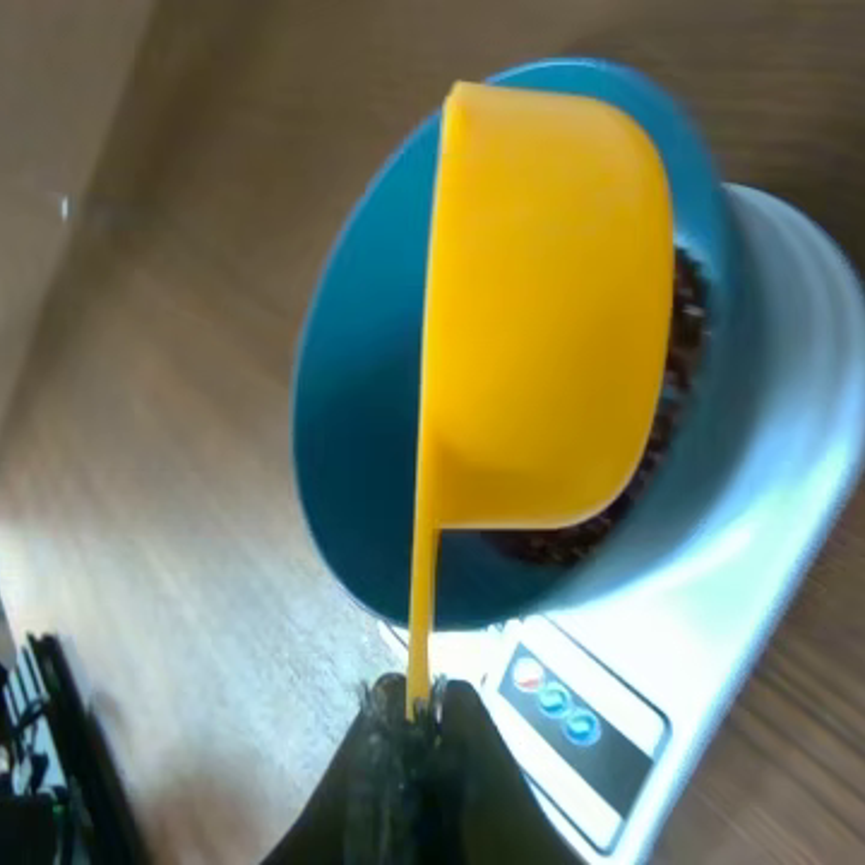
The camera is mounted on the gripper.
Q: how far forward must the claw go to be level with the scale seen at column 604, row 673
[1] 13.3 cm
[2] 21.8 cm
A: [1] 13.3 cm
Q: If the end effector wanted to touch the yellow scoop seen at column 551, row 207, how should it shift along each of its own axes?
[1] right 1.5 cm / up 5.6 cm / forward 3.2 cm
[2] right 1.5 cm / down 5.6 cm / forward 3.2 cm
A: [1] right 1.5 cm / up 5.6 cm / forward 3.2 cm
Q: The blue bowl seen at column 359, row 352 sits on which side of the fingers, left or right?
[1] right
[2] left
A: [2] left
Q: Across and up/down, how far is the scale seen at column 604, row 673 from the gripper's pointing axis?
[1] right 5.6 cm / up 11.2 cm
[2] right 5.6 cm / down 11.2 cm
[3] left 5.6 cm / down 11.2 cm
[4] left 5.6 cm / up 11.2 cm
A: [2] right 5.6 cm / down 11.2 cm
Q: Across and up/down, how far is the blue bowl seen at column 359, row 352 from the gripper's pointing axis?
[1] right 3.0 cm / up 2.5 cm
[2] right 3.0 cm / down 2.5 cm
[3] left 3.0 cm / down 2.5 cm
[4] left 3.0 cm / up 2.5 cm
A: [3] left 3.0 cm / down 2.5 cm
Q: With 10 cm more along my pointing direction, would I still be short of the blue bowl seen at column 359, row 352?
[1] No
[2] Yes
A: [2] Yes
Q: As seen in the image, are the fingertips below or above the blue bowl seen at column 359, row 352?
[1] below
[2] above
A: [1] below
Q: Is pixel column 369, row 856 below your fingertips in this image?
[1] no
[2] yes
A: [2] yes
